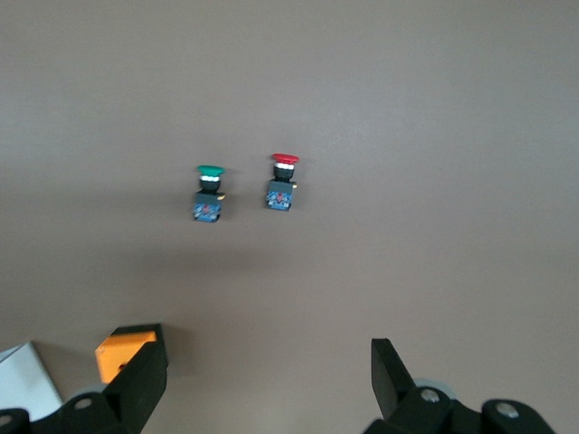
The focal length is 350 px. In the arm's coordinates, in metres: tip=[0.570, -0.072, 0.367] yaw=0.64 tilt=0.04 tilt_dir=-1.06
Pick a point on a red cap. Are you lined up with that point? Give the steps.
Red cap: pixel (286, 158)
Where the gripper would land: (283, 220)
Gap right in the image ≈ 0.005 m
Gap up in the image ≈ 0.092 m
Image right, in the arm's axes = (cos(yaw), sin(yaw)) = (cos(0.64), sin(0.64)) = (0.802, 0.597)
Image up, in the arm's axes = (-sin(yaw), cos(yaw)) = (-0.597, 0.802)
Move = gap right × image right + gap up × image up = 0.005 × (0.802, 0.597) + 0.092 × (-0.597, 0.802) = (-0.051, 0.077) m
Goal = tip + move = (0.570, -0.072) + (-0.051, 0.077) = (0.519, 0.005) m
Distance to move = √((-0.051)² + 0.077²) = 0.092 m
Lined up (within 0.02 m)? 0.092 ≥ 0.02, so no
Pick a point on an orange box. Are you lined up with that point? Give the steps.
Orange box: pixel (118, 350)
Where the gripper would land: (283, 220)
Gap right in the image ≈ -0.237 m
Gap up in the image ≈ -0.175 m
Image right, in the arm's axes = (cos(yaw), sin(yaw)) = (cos(0.64), sin(0.64)) = (0.802, 0.597)
Image up, in the arm's axes = (-sin(yaw), cos(yaw)) = (-0.597, 0.802)
Move = gap right × image right + gap up × image up = -0.237 × (0.802, 0.597) + (-0.175) × (-0.597, 0.802) = (-0.086, -0.282) m
Goal = tip + move = (0.570, -0.072) + (-0.086, -0.282) = (0.484, -0.354) m
Distance to move = √((-0.086)² + (-0.282)²) = 0.295 m
Lined up (within 0.02 m)? 0.295 ≥ 0.02, so no
